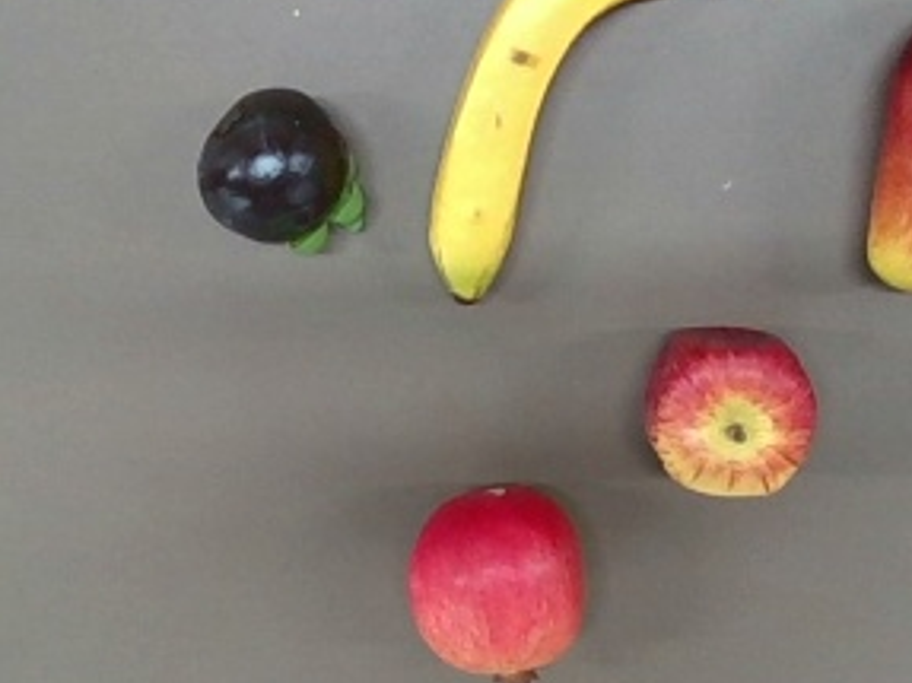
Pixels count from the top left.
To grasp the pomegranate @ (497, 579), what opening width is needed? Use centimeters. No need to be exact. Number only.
7
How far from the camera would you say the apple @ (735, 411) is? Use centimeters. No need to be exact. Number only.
47
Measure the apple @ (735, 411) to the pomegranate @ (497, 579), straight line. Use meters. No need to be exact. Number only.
0.12
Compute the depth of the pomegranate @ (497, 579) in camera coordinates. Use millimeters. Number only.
495
